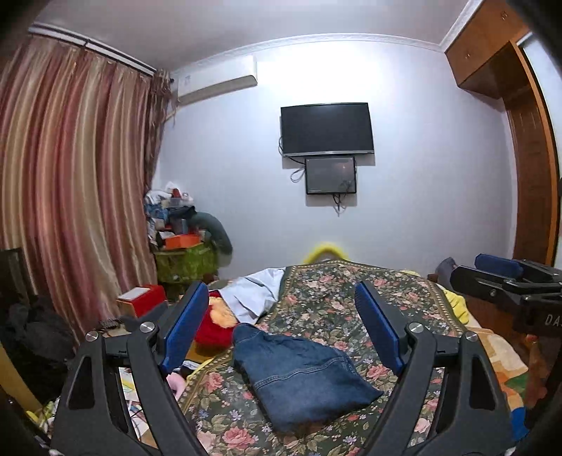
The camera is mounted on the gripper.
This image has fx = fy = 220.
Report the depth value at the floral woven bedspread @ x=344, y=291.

The depth is 0.9m.

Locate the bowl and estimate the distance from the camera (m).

I don't see any bowl in this image.

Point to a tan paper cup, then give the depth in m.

I don't see a tan paper cup.

